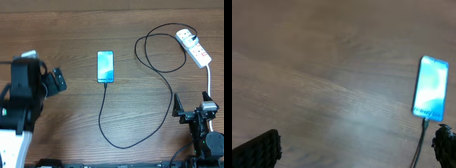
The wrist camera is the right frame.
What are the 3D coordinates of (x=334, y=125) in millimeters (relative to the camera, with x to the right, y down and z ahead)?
(-20, 93, 342)

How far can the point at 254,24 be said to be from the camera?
0.400 meters

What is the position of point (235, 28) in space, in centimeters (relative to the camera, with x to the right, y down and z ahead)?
(-27.0, -13.9, 39.5)

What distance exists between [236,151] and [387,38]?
0.406 metres

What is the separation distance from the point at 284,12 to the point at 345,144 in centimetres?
36.9

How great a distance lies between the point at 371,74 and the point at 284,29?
0.822ft

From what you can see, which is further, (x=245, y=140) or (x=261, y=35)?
(x=261, y=35)

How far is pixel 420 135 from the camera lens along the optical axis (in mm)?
342

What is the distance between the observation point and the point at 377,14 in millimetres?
425

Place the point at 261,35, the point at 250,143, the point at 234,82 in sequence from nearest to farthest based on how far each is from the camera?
the point at 250,143 < the point at 234,82 < the point at 261,35

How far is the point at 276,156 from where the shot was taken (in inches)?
3.45

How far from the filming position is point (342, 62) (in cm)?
38.1

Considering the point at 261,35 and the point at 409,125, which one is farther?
the point at 261,35

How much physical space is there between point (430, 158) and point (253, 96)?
0.425 meters

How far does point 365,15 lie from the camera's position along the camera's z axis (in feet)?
1.384

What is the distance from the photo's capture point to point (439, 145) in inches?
3.34

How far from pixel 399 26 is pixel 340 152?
361mm

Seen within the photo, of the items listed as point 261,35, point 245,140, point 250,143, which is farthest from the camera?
point 261,35

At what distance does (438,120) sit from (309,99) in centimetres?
30.8

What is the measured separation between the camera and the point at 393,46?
401 millimetres

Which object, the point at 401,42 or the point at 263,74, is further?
the point at 401,42

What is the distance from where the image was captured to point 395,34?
1.344 ft

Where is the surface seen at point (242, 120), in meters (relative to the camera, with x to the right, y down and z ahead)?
(-0.218, 0.079, 0.338)
